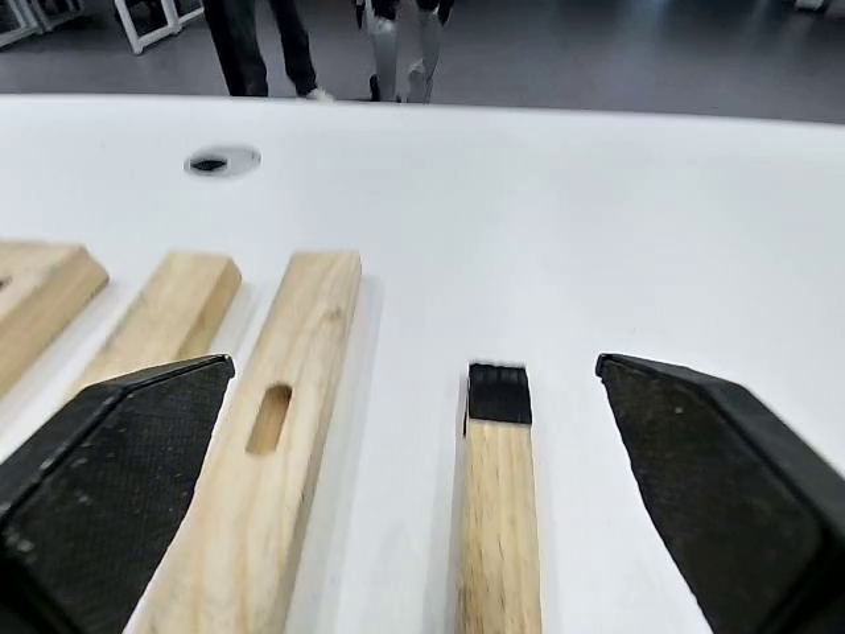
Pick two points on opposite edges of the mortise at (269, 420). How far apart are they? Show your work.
Actual size ≈ 3.1 cm
Edge pixels: (258, 454), (282, 384)
Size in the image = √((282 - 258)² + (454 - 384)²) = 74 px
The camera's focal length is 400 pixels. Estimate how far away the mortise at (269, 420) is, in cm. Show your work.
Distance = focal length · actual size / size in the image = 400 · 3.1 / 74 = 16.8 cm
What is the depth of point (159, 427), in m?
0.074
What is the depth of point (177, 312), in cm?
19.2
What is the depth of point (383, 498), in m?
0.157
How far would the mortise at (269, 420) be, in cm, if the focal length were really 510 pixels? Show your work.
Distance = focal length · actual size / size in the image = 510 · 3.1 / 74 = 21.4 cm
